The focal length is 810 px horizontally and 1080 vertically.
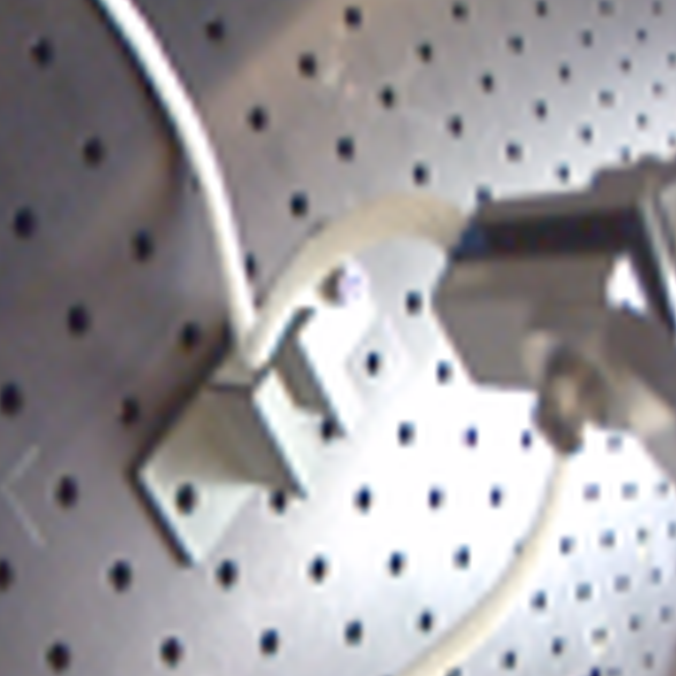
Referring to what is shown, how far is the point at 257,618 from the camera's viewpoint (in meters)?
0.24

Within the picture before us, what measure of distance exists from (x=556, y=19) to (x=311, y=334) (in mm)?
189

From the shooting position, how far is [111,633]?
214mm

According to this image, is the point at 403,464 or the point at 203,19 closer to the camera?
the point at 203,19

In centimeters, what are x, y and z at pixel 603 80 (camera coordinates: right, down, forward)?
(12.6, -9.0, 36.2)

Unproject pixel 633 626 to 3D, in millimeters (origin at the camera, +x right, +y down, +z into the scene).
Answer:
(156, 115, 397)

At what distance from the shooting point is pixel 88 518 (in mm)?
210

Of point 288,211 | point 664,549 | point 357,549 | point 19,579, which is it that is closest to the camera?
point 19,579

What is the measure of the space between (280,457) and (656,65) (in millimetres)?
288

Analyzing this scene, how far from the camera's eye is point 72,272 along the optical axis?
20.6 centimetres

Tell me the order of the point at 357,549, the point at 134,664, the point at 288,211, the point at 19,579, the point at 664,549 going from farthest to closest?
the point at 664,549 → the point at 357,549 → the point at 288,211 → the point at 134,664 → the point at 19,579

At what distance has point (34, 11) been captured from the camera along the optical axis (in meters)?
0.20

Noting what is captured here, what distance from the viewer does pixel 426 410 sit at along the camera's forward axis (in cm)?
28.9

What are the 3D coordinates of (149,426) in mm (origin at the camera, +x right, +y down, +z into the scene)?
(-52, 19, 221)

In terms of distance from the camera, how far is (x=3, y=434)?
0.20 m

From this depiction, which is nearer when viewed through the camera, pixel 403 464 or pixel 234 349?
pixel 234 349

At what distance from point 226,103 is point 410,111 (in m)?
0.08

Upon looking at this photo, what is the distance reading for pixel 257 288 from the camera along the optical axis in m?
0.24

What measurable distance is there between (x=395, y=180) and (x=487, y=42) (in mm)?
69

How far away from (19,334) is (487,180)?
185 mm

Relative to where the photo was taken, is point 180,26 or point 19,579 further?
point 180,26

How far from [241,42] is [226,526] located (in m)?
0.11

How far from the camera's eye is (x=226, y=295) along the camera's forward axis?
0.736 feet
